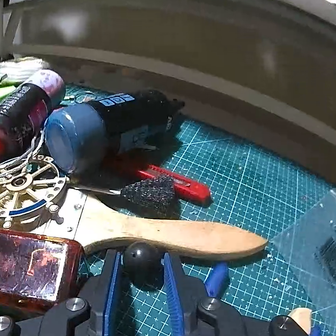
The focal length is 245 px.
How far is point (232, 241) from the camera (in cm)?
12.9
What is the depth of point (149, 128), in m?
0.163
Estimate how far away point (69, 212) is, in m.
0.133
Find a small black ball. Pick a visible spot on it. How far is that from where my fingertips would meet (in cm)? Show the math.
Where the fingertips would meet: pixel (141, 264), depth ~ 12.9 cm
Small black ball: pixel (142, 262), depth ~ 11.7 cm
Ahead = object depth - fingertip depth = 11.7 - 12.9 = -1.2 cm
Right of the fingertips ~ 0.1 cm
Down from the fingertips ~ -0.5 cm
Distance = sqrt(ahead**2 + right**2 + down**2) = sqrt((-1.2)**2 + 0.1**2 + (-0.5)**2) = 1.3 cm
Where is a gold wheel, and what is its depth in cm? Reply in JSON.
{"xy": [19, 195], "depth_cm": 13.4}
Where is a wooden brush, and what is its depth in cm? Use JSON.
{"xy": [161, 230], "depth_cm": 13.2}
